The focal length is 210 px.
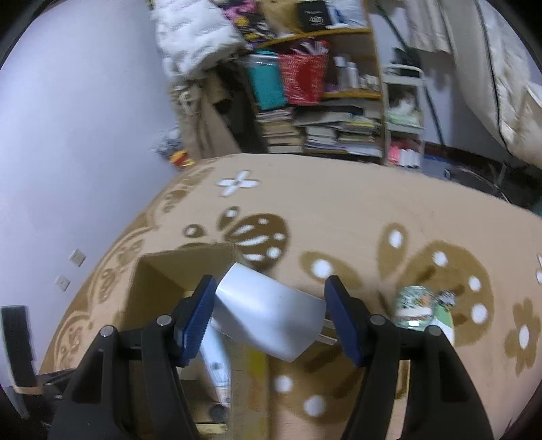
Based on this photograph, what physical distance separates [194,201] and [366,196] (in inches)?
14.68

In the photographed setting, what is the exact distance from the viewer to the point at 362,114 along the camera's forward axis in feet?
2.90

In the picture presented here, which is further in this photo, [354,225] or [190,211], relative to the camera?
[190,211]

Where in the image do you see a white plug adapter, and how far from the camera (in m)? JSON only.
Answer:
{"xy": [268, 315], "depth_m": 0.102}

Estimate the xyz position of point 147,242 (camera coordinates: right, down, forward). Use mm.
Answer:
(-286, 40, 427)

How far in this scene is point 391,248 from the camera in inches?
10.26

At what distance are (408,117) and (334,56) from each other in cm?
44.5

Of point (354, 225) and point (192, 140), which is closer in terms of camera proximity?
point (354, 225)

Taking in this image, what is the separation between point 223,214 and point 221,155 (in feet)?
3.07

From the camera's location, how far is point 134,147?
1031 mm

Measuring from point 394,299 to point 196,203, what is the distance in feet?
1.40

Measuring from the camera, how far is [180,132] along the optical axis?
3.608 ft

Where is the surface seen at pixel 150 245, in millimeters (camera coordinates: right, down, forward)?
(-266, 45, 412)

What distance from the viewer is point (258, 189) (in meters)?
0.43

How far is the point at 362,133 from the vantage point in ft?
2.96

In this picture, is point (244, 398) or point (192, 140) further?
point (192, 140)

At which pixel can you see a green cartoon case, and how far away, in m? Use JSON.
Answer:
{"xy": [418, 305], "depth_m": 0.180}

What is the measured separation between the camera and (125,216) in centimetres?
108.7

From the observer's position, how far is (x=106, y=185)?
945 millimetres
